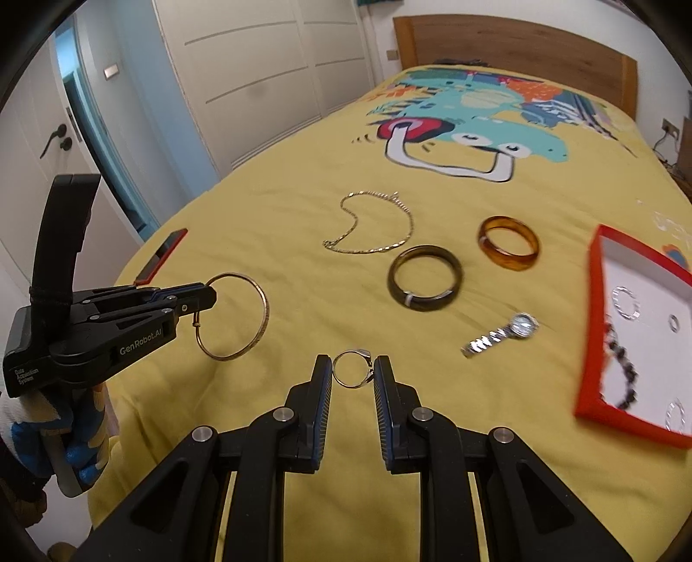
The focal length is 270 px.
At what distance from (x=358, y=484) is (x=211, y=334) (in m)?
0.223

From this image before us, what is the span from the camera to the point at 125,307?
154 millimetres

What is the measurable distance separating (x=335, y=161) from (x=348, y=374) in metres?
0.423

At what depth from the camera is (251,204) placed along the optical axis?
452mm

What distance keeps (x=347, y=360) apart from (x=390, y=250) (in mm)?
131

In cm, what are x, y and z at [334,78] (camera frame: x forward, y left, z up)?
(117.0, 10.6, 126.3)

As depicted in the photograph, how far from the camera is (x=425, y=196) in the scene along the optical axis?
333 millimetres

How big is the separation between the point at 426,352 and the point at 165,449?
27.7 cm

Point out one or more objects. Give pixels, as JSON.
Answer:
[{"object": "red jewelry box", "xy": [595, 302]}, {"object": "dark bead bracelet", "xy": [626, 366]}, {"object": "small silver ring", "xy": [346, 384]}]

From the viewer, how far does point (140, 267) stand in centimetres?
45.5

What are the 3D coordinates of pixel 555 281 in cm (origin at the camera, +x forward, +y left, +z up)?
(21.1, -20.4, 1.4)

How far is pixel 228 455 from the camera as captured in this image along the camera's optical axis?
61mm

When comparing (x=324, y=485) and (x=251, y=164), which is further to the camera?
(x=251, y=164)

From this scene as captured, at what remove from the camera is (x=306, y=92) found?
1.064 meters

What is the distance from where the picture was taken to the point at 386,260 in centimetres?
27.9

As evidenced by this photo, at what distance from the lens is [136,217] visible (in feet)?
4.951

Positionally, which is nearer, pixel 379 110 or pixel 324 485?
pixel 324 485

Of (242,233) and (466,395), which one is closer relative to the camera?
(466,395)
